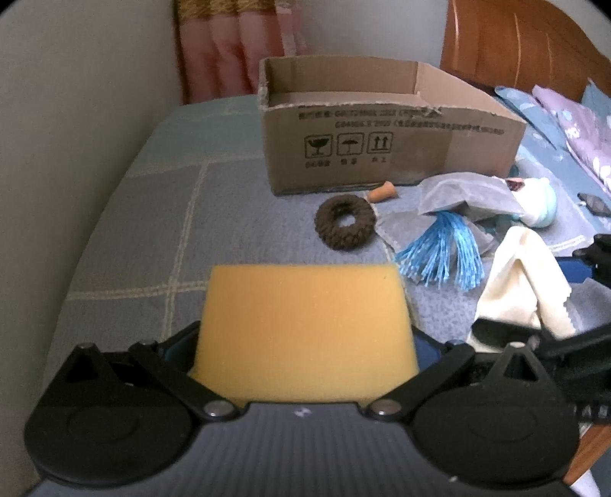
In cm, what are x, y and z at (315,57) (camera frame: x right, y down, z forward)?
(2.0, -30.1, 35.3)

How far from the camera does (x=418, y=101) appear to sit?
38.3 centimetres

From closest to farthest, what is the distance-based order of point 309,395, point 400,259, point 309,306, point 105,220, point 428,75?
1. point 309,395
2. point 309,306
3. point 400,259
4. point 105,220
5. point 428,75

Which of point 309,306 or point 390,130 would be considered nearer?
point 309,306

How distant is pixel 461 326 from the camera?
158 mm

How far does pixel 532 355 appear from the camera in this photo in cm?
7.4

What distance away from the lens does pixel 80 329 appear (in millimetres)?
158

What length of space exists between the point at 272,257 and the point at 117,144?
0.286m

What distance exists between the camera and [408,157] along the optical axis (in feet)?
0.730

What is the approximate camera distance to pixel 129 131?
32.7cm

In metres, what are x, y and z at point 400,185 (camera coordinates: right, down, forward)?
(0.091, -0.066, 0.247)

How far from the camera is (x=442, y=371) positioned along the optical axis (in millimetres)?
76

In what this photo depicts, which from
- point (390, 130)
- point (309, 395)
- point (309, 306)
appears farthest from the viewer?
point (390, 130)

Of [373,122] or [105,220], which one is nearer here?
[373,122]

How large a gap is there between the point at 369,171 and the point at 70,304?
0.900ft

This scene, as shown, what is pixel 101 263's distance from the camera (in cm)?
19.7

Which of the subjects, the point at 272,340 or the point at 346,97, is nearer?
the point at 272,340

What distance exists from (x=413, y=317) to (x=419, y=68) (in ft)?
1.397

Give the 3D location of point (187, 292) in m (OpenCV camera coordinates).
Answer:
(-0.077, 0.024, 0.179)

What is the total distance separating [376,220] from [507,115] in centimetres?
21.0

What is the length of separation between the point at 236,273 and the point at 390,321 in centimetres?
7.8

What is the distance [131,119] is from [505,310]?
485 millimetres

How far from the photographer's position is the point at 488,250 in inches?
7.65
